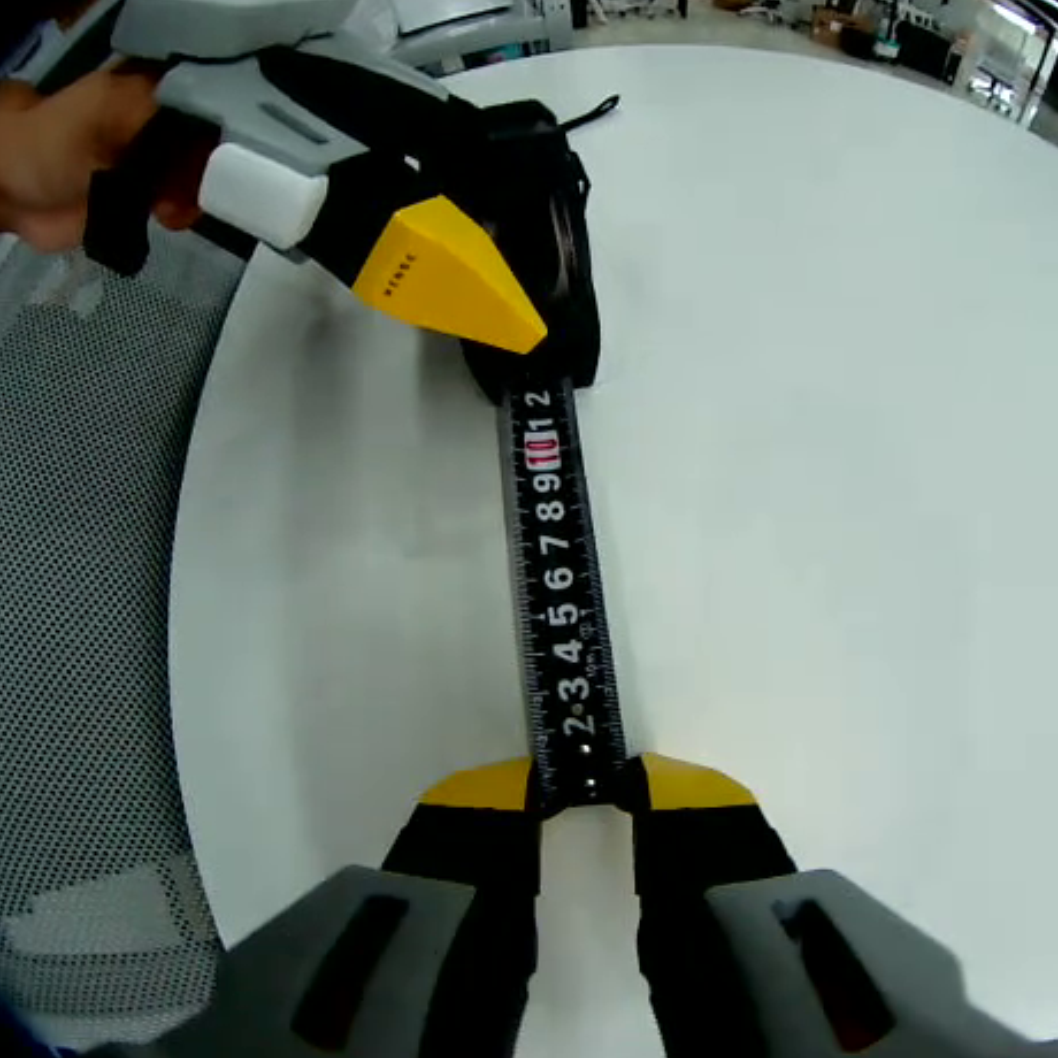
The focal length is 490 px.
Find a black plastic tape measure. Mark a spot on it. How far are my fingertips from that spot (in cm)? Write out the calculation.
Where the fingertips would meet: at (606, 752), depth ≈ 12.5 cm
Black plastic tape measure: at (571, 695), depth ≈ 11.6 cm
Forward = object depth − fingertip depth = 11.6 − 12.5 = -0.9 cm
Right of the fingertips ≈ -0.9 cm
Down from the fingertips ≈ -2.1 cm
Total distance = √(forward² + right² + down²) = √((-0.9)² + (-0.9)² + (-2.1)²) = 2.5 cm
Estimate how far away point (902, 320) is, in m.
0.166
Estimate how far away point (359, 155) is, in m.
0.083
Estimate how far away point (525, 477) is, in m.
0.136
